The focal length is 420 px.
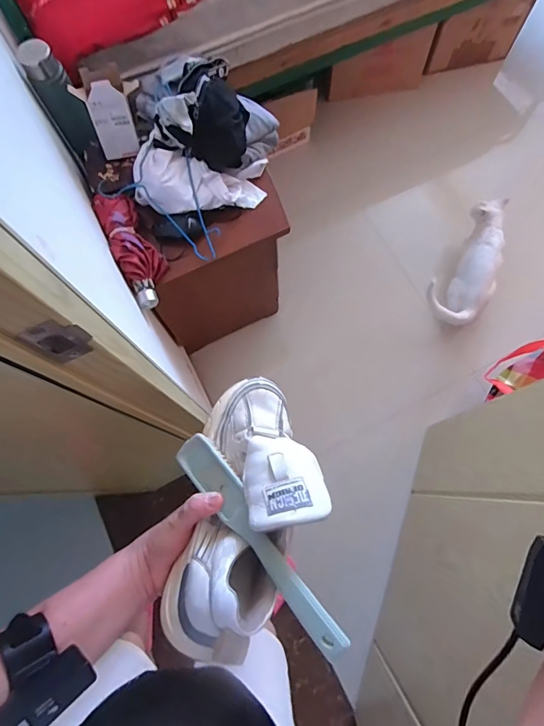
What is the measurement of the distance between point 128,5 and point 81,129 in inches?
12.32

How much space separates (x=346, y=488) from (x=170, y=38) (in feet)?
4.110

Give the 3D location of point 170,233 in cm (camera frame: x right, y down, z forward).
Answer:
(-21.8, -27.6, 89.0)

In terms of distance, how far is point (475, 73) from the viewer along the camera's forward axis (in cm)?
152.3

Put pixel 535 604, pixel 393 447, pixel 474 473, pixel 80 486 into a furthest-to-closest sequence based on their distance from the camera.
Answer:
pixel 393 447 → pixel 474 473 → pixel 80 486 → pixel 535 604

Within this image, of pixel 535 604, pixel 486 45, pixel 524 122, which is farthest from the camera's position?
pixel 524 122

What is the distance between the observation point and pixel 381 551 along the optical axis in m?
1.166

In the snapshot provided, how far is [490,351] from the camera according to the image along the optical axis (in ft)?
6.893

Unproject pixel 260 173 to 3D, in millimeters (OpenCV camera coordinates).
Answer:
(-25, -428, 938)

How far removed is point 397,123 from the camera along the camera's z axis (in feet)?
5.435

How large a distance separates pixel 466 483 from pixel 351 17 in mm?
1166

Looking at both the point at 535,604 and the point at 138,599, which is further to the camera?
the point at 138,599

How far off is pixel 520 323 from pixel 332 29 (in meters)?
1.751

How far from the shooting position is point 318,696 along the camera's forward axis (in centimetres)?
104.1

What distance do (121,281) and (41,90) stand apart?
381 mm

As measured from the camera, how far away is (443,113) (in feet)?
5.475

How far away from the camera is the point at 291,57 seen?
1063mm

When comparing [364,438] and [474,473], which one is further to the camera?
[364,438]

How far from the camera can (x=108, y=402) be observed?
19.06 inches

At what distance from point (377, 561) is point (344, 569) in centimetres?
9.9

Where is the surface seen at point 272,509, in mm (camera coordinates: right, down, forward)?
(1, 129, 365)

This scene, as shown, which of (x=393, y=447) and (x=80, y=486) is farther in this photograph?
(x=393, y=447)

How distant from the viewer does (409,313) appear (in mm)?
1406
